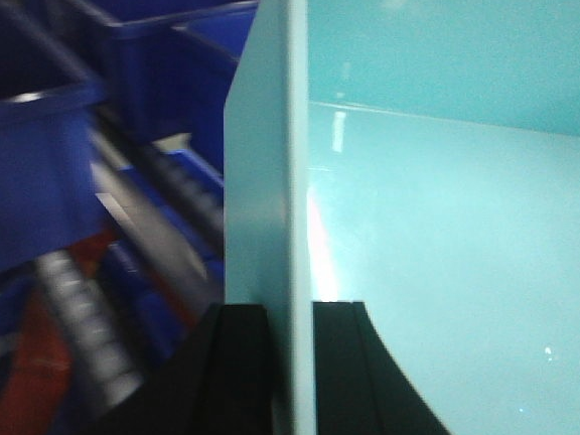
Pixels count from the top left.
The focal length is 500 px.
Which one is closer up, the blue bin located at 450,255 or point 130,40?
The blue bin located at 450,255.
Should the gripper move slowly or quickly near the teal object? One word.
Slowly
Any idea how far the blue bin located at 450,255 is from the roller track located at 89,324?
37.7 centimetres.
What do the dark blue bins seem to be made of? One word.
Plastic
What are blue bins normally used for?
They are normally used for storing and carrying items.
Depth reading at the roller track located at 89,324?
48.3 centimetres.
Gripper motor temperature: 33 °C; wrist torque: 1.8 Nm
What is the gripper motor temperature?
The gripper motor temperature is 33 °C.
